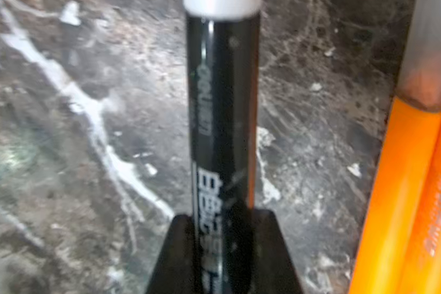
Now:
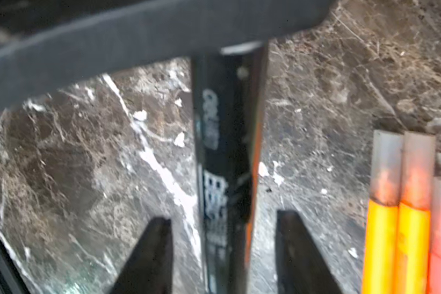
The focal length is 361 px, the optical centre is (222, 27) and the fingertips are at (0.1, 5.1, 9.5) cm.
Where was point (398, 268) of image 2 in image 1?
[431, 195]
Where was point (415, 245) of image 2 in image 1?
out of view
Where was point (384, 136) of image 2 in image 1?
out of view
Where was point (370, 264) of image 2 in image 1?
[385, 191]
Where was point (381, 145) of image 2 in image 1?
[428, 12]
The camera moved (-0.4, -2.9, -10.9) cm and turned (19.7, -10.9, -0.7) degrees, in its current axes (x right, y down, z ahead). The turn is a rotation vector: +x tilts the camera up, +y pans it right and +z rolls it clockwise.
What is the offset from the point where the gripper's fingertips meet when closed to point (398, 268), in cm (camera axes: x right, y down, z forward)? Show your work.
Same point in image 1: (431, 195)
Lens distortion: small
Without the rotation = (431, 195) rotated by (-19.7, 10.9, 0.7) degrees = (622, 444)
Disparity in x = 622 - 398 = 224 px
Pixels from centre = 622 - 222 = 400 px
Depth = (focal length · move right - pixels from centre · move ahead) / disparity = (361 · (-0.4) - 400 · (-10.9)) / 224 = (-144.4 - (-4360)) / 224 = 4215.6 / 224 = 18.8 cm
Right of the camera ≈ 9.2 cm
Down from the camera ≈ 11.7 cm
Offset = (right, down, depth) - fingertips = (9.2, 11.7, 18.8) - (0.1, 5.1, 9.5) = (9.1, 6.6, 9.3) cm
Is that point where the fingertips would close? no
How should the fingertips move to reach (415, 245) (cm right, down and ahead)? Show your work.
Same point in image 1: out of view, so can't triangulate
Estimated depth ≈ 18.8 cm
Right of the camera ≈ 10.0 cm
Down from the camera ≈ 10.6 cm
Offset = (right, down, depth) - fingertips = (10.0, 10.6, 18.8) - (0.1, 5.1, 9.5) = (9.9, 5.5, 9.3) cm
Is that point where the fingertips would close? no
